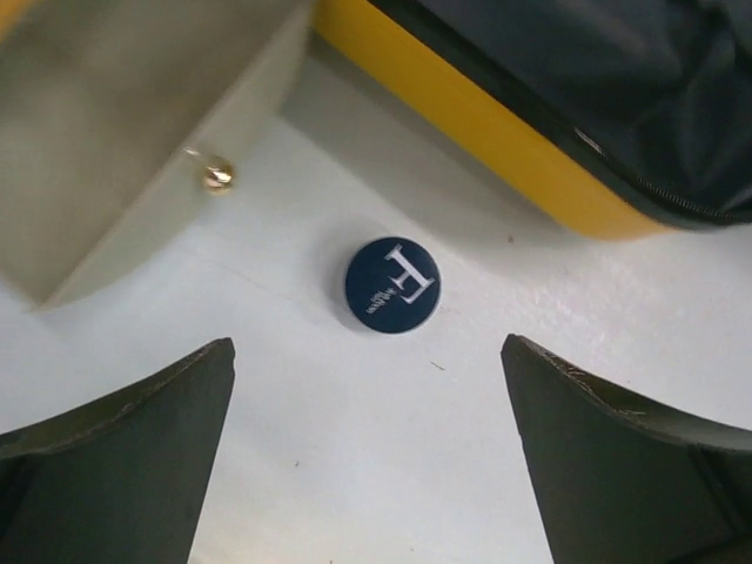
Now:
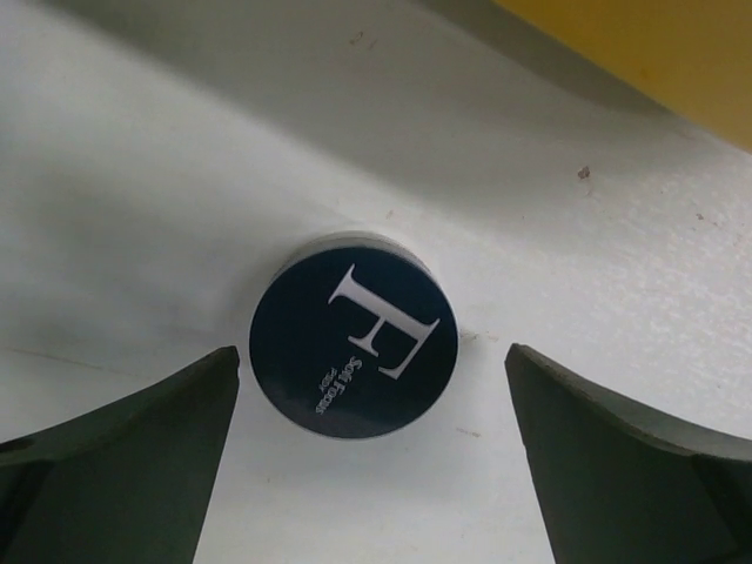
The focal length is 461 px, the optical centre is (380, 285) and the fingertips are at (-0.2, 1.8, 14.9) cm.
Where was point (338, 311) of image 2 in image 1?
[389, 264]
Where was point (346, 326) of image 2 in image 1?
[390, 272]
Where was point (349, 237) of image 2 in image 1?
[399, 237]
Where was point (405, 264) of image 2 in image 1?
[423, 250]
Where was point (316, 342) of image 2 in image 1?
[376, 277]
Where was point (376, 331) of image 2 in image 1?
[404, 278]
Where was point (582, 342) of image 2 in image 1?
[503, 325]
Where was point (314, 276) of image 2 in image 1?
[382, 246]
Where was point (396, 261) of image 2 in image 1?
[419, 248]
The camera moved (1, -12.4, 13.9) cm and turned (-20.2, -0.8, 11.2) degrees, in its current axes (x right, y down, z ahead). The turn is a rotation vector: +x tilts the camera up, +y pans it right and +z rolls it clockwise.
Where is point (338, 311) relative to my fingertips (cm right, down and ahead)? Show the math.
Match in image 1: (389, 264)
Lens distortion: small
Without the rotation = (389, 264) rotated by (20.2, 0.8, -11.2) degrees = (375, 90)
Parallax in y = 90 - 311 = -221 px
Pixels from centre = 90 - 285 = -195 px
Depth = (focal length · move down - pixels from centre · move ahead) / parallax = (461 · (-12.4) - (-195) · 13.9) / (-221) = (-5716.4 - (-2710.5)) / (-221) = -3005.9 / (-221) = 13.6 cm
Right of the camera = (x - centre x) · depth / focal length = (338 - 380) · 13.6 / 461 = -1.2 cm
Down from the camera = (y - centre y) · depth / focal length = (311 - 285) · 13.6 / 461 = 0.8 cm
Offset = (right, down, depth) - fingertips = (-1.2, 0.8, 13.6) - (-0.2, 1.8, 14.9) = (-1.0, -1.0, -1.3) cm
Is that point where the fingertips would close? maybe
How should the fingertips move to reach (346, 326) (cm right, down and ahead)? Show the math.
Match in image 1: (390, 272)
Lens distortion: small
Without the rotation = (390, 272) rotated by (20.2, 0.8, -11.2) degrees = (378, 99)
Parallax in y = 99 - 326 = -227 px
Pixels from centre = 99 - 285 = -186 px
Depth = (focal length · move down - pixels from centre · move ahead) / parallax = (461 · (-12.4) - (-186) · 13.9) / (-227) = (-5716.4 - (-2585.4)) / (-227) = -3131 / (-227) = 13.8 cm
Right of the camera = (x - centre x) · depth / focal length = (346 - 380) · 13.8 / 461 = -1.0 cm
Down from the camera = (y - centre y) · depth / focal length = (326 - 285) · 13.8 / 461 = 1.2 cm
Offset = (right, down, depth) - fingertips = (-1.0, 1.2, 13.8) - (-0.2, 1.8, 14.9) = (-0.8, -0.6, -1.1) cm
Is that point where the fingertips would close? maybe
